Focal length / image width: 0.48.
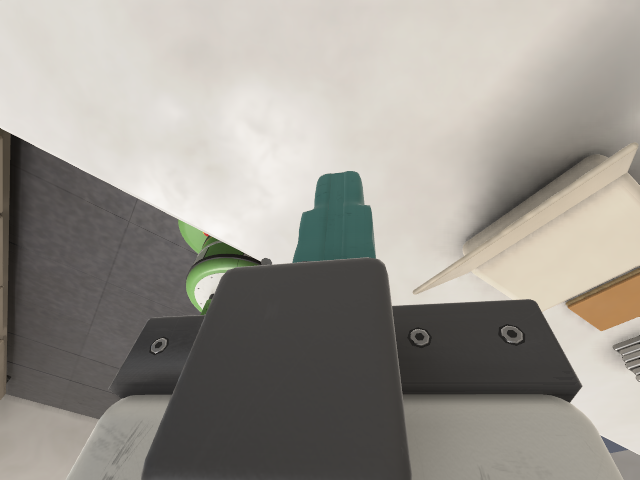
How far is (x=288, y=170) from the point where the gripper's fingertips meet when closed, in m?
0.196

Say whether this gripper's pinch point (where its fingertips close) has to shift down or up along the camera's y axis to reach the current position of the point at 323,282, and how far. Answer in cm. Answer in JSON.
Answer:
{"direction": "down", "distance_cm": 2.8}

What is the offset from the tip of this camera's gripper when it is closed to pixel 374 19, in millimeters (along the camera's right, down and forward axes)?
(32, -151, 91)

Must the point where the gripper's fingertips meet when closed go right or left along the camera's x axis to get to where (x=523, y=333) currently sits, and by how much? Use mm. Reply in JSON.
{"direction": "right", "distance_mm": 29}

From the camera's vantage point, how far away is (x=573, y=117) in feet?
0.930

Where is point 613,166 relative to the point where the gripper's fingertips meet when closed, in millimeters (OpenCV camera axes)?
(158, -21, 26)

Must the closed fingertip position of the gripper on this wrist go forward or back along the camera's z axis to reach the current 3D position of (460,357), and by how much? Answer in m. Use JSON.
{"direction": "back", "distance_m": 0.095}

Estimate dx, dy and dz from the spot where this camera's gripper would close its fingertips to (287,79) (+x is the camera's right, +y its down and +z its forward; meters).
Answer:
(-0.040, -0.121, 0.124)

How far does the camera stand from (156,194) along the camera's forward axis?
1.226 ft

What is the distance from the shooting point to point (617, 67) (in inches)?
10.08

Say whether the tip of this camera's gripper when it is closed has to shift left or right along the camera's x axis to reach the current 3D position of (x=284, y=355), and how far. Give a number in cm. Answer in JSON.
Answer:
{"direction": "left", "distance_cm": 1.6}

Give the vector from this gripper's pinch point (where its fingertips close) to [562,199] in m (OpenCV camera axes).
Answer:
(0.140, -0.004, 0.040)

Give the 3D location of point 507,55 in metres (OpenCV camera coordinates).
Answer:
(0.152, -0.150, 0.256)

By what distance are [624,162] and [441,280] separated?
136 mm

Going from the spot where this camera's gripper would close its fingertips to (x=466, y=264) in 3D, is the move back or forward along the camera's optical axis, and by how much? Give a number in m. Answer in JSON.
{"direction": "forward", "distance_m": 0.094}

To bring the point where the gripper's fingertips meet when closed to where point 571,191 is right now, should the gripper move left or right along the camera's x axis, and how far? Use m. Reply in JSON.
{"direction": "right", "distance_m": 0.137}

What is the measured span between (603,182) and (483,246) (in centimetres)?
10.9

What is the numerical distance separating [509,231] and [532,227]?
0.074m

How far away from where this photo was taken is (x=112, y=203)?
1.542 meters

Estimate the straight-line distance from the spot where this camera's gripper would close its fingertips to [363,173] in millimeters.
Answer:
189
